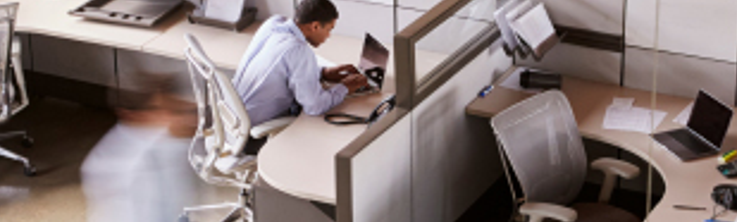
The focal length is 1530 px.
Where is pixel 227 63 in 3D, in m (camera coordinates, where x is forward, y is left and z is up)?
(5.58, 0.50, 0.17)

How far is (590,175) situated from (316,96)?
114 centimetres

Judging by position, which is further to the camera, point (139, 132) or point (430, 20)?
point (139, 132)

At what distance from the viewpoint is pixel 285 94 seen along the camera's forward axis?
5009 mm

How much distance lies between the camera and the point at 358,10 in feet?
18.9

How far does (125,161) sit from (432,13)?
1871mm

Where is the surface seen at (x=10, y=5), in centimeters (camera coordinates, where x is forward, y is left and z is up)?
(563, 126, 37)

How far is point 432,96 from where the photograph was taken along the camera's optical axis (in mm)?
4749

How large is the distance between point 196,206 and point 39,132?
3.31ft

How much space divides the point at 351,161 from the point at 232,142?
82 cm

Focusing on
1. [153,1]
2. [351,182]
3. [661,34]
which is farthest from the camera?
[153,1]

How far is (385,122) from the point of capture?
451 cm

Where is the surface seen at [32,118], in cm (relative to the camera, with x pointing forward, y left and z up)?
(640, 136, -3)

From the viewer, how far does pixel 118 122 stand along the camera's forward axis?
20.8 ft

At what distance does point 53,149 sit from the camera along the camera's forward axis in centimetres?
609

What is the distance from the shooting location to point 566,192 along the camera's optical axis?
4818 mm

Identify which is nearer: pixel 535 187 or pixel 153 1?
pixel 535 187

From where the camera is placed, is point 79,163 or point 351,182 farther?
point 79,163

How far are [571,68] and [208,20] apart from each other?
56.9 inches

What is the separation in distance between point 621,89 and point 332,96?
1011 mm

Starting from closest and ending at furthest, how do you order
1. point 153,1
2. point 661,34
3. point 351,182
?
1. point 351,182
2. point 661,34
3. point 153,1

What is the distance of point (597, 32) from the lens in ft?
17.2

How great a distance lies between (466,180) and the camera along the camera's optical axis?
513cm
